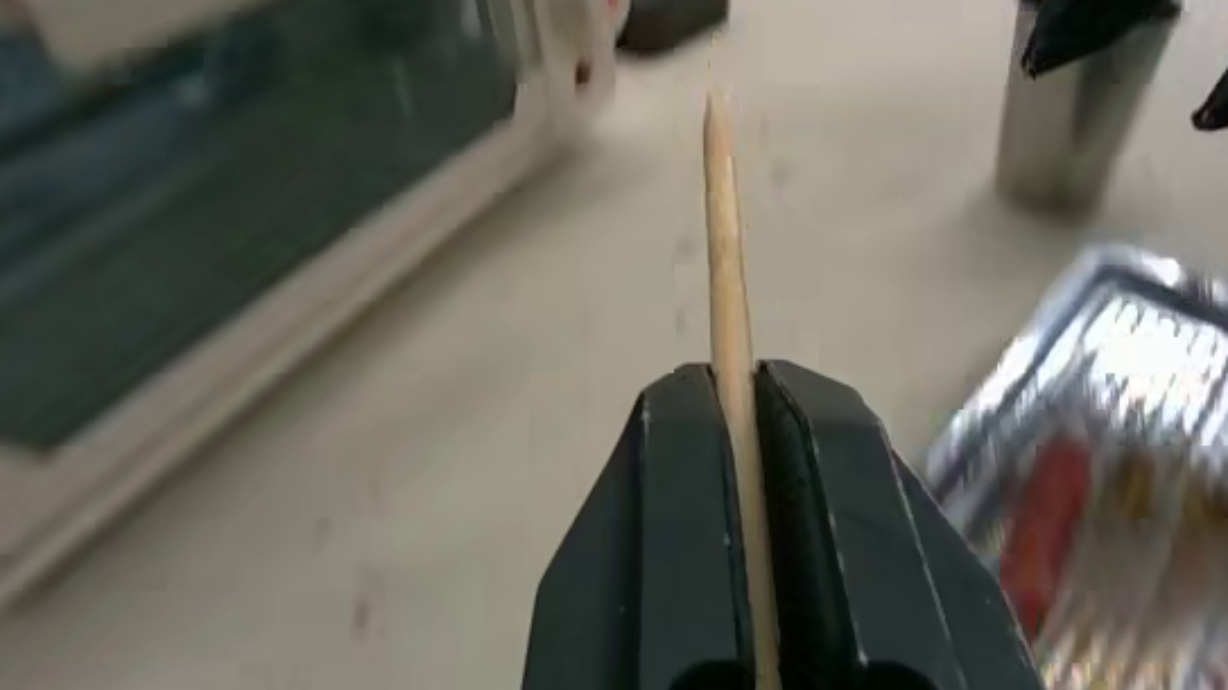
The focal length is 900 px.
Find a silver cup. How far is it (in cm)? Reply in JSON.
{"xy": [1075, 109], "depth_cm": 33.8}
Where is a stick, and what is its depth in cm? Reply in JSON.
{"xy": [724, 281], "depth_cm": 11.8}
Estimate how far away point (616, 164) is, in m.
0.403
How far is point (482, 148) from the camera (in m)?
0.326
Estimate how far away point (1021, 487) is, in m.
0.247
